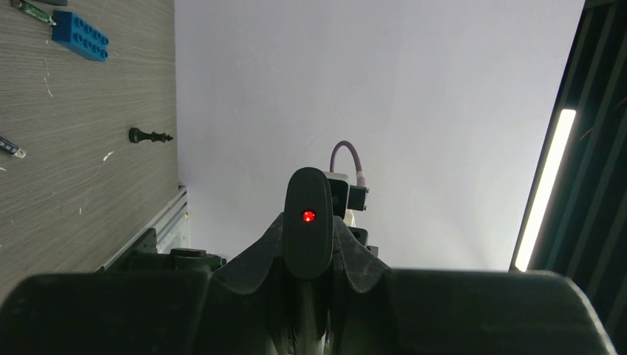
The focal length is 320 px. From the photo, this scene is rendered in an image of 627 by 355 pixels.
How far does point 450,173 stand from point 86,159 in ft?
2.550

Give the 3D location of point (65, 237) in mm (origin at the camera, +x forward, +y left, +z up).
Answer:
(370, 290, -69)

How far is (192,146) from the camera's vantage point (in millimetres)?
755

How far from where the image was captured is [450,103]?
780 mm

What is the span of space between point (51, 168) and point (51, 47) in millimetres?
127

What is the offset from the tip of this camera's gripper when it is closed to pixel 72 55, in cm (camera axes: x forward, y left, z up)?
(21.1, 27.2, 15.8)

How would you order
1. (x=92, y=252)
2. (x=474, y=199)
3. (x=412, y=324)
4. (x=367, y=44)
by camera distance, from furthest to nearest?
(x=474, y=199), (x=367, y=44), (x=92, y=252), (x=412, y=324)

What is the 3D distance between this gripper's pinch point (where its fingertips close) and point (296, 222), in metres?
0.058

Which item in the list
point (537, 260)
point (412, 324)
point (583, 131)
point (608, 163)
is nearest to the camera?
point (412, 324)

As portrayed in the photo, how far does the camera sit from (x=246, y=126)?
0.754m

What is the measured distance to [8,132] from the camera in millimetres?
287

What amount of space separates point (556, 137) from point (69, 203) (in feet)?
8.757

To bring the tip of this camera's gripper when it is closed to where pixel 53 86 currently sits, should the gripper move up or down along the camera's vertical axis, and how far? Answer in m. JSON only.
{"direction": "up", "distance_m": 0.116}

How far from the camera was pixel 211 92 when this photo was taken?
72.4 centimetres

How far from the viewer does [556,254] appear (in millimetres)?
2113

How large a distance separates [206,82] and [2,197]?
49.2 cm

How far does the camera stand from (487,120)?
2.627 ft

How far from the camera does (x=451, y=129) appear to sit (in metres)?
0.799

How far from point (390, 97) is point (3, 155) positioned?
0.688m

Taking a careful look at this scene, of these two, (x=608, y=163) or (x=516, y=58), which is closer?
(x=516, y=58)

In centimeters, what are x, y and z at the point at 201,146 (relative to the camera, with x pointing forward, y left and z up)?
(75.8, 26.6, 7.5)

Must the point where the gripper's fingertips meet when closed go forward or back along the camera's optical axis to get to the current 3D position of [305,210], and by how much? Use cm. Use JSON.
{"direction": "back", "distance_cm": 5.4}

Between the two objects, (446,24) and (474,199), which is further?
(474,199)

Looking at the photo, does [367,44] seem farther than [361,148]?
No

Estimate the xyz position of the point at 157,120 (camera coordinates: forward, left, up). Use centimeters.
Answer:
(60.7, 29.9, 11.0)

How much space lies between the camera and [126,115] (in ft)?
1.606

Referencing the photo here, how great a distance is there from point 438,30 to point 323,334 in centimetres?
79.2
